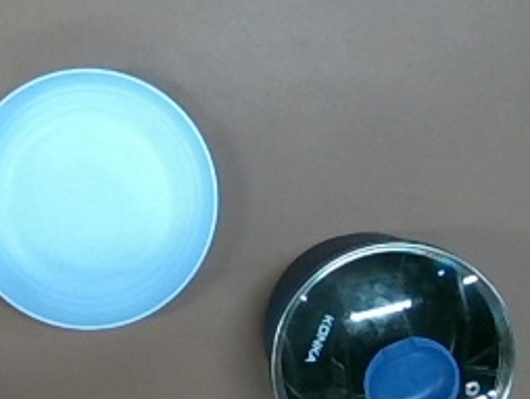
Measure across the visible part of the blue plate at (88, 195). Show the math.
Physical size ≈ 20.1 cm
Edges: (87, 69), (87, 329)
Size in pixels = 329 - 69 = 260 px
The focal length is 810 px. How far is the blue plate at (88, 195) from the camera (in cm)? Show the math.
Distance from the camera = focal length × physical size / size in pixels = 810 × 20.1 / 260 = 62.6 cm
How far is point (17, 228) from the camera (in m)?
0.64
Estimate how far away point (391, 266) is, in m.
0.57
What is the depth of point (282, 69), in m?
0.63
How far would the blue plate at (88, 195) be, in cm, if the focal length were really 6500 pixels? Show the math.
Distance from the camera = focal length × physical size / size in pixels = 6500 × 20.1 / 260 = 502.5 cm
